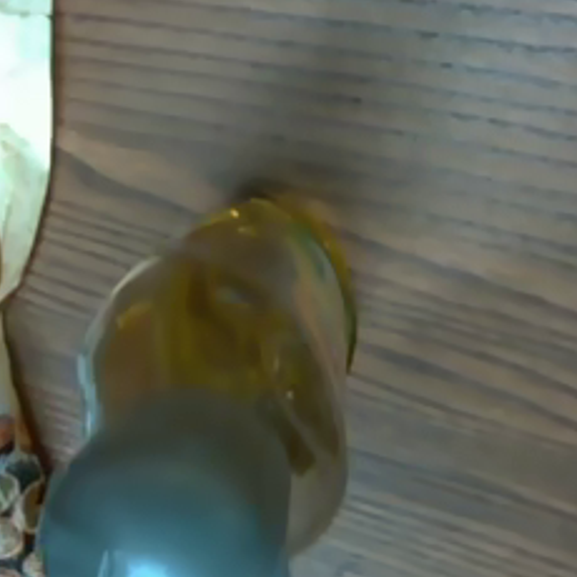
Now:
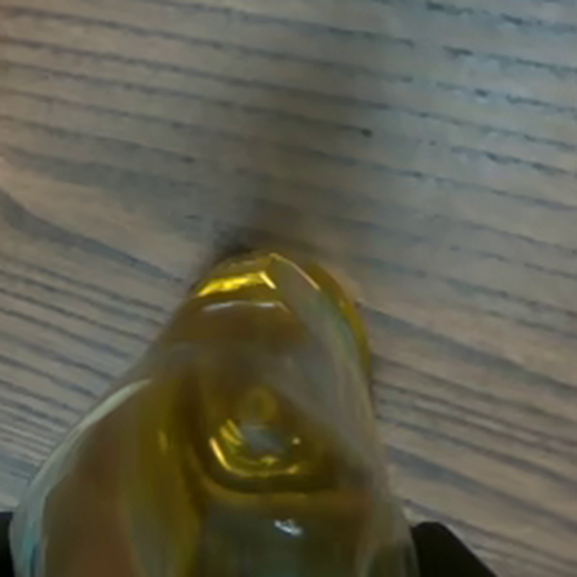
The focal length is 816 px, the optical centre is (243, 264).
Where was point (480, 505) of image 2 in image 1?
[458, 391]
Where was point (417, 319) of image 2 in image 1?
[402, 246]
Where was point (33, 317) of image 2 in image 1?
[104, 255]
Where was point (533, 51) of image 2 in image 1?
[485, 31]
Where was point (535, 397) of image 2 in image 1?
[498, 304]
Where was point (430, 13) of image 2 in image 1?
[403, 5]
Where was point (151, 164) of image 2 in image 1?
[191, 132]
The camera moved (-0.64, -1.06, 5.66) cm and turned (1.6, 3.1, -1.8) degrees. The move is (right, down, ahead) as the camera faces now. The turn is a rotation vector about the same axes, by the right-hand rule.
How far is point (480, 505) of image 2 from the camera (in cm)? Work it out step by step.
In image 1: (458, 391)
Lens distortion: small
Corrected for the turn = (458, 391) rotated by (-1.6, -3.1, 1.8) degrees = (408, 419)
Parallax in y = 419 − 505 = -86 px
Pixels from centre = 419 − 264 = 155 px
Depth = (focal length × move down − pixels from centre × move ahead) ÷ parallax = (816 × (-1.06) − 155 × 5.66) ÷ (-86) = (-864.96 − 877.3) ÷ (-86) = -1742.26 ÷ (-86) = 20.3 cm
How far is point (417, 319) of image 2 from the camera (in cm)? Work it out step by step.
In image 1: (402, 246)
Lens distortion: small
Corrected for the turn = (402, 246) rotated by (-1.6, -3.1, 1.8) degrees = (357, 273)
Parallax in x = 357 − 417 = -60 px
Pixels from centre = 357 − 243 = 114 px
Depth = (focal length × move right − pixels from centre × move ahead) ÷ parallax = (816 × (-0.64) − 114 × 5.66) ÷ (-60) = (-522.24 − 645.24) ÷ (-60) = -1167.48 ÷ (-60) = 19.5 cm
